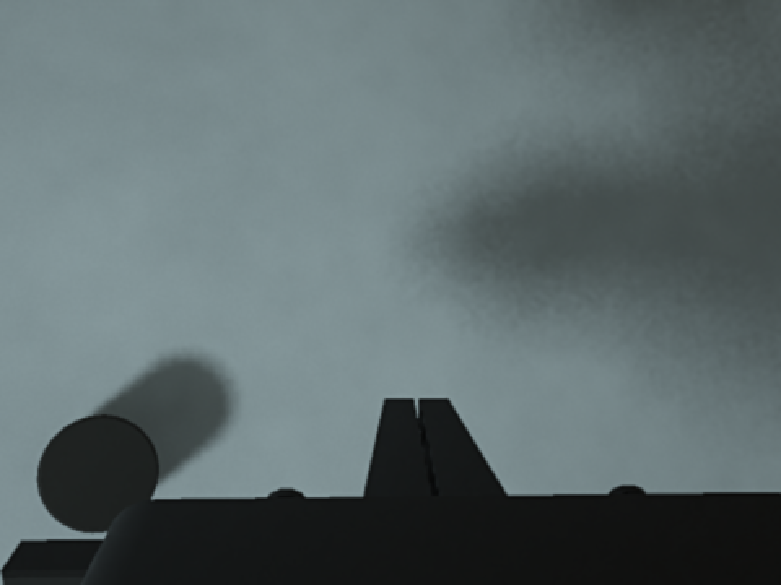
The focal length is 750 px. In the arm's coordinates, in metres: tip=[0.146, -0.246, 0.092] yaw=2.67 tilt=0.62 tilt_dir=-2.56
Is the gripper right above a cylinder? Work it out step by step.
Cylinder: pixel (96, 472)
Where the gripper would land if lowered vertically: (255, 439)
Gap right in the picture ≈ -0.049 m
Gap up in the picture ≈ -0.008 m
Picture right, in the arm's axes = (cos(yaw), sin(yaw)) = (cos(2.67), sin(2.67)) = (-0.891, 0.454)
Picture up, in the arm's axes = (-sin(yaw), cos(yaw)) = (-0.454, -0.891)
Move = gap right · picture right + gap up · picture up = -0.049 · (-0.891, 0.454) + (-0.008) · (-0.454, -0.891) = (0.047, -0.015) m
New position = tip + move = (0.146, -0.246) + (0.047, -0.015) = (0.193, -0.261) m
Length of the move = √(0.047² + (-0.015)²) = 0.049 m
Lined up (within 0.02 m)? 0.049 ≥ 0.02, so no
